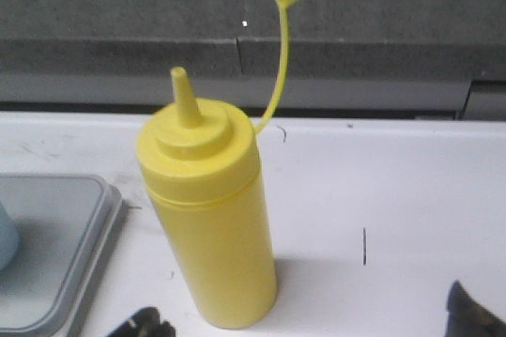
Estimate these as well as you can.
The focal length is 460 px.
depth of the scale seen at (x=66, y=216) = 365 millimeters.
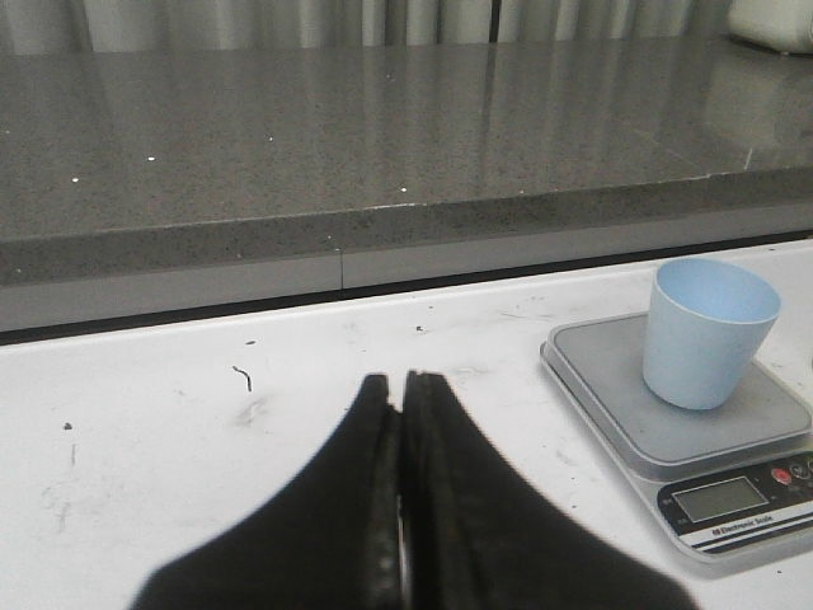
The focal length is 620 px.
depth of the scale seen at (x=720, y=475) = 394 millimeters.
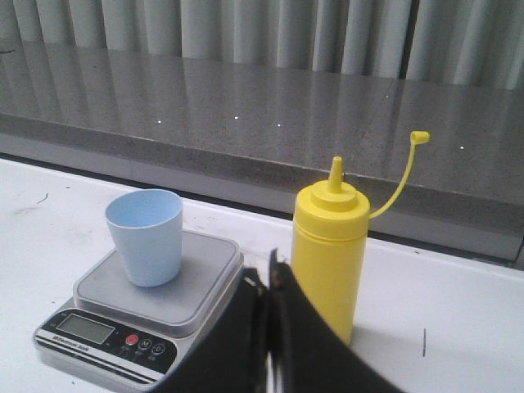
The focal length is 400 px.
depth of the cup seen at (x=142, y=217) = 427 millimeters.
